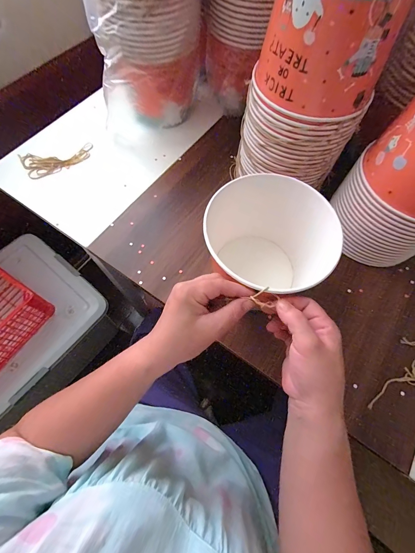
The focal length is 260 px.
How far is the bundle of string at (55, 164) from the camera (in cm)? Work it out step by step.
Opposite edges: (19, 160), (92, 148)
Actual span ≈ 14.8 cm
Span in the image = sqrt((92 - 19)^2 + (160 - 148)^2) = 74 px
Distance from the camera = focal length * actual span / span in the image = 260 * 14.8 / 74 = 52.0 cm
